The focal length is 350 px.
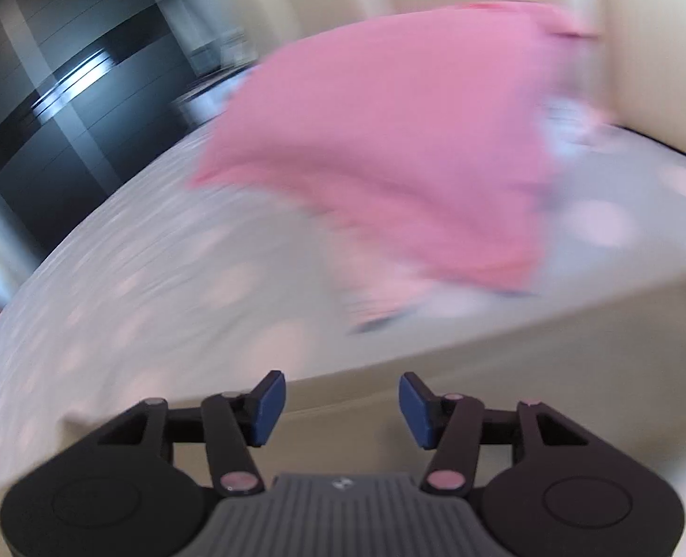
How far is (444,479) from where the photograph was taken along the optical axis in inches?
2.19

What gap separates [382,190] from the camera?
0.368m

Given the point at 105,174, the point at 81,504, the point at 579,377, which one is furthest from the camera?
the point at 105,174

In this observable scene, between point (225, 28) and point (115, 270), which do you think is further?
point (225, 28)

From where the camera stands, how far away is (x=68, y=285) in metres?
0.714

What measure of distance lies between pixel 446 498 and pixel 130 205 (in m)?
1.117

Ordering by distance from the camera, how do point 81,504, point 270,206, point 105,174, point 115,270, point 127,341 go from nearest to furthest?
1. point 81,504
2. point 127,341
3. point 270,206
4. point 115,270
5. point 105,174

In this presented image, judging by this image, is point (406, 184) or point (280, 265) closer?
point (406, 184)

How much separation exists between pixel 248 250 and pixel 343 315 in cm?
20.4

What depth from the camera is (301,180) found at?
19.02 inches

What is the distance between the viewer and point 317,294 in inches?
14.38

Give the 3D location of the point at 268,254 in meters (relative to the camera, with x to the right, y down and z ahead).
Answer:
(-0.096, -0.031, 0.450)

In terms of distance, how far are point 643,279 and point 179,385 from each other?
0.476 meters

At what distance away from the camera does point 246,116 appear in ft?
1.803

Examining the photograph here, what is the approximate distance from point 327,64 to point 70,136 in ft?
6.933

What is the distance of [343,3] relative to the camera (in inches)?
26.43

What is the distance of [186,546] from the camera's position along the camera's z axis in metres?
0.037

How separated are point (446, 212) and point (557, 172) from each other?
181mm

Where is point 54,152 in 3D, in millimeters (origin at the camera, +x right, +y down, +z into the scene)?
(-1797, -820, 1558)

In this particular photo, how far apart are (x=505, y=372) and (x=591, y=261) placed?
151mm

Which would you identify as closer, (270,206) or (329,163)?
(329,163)

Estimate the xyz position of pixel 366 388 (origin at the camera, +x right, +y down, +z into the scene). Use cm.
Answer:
(1.7, 7.9, 24.9)

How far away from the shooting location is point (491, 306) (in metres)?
0.279
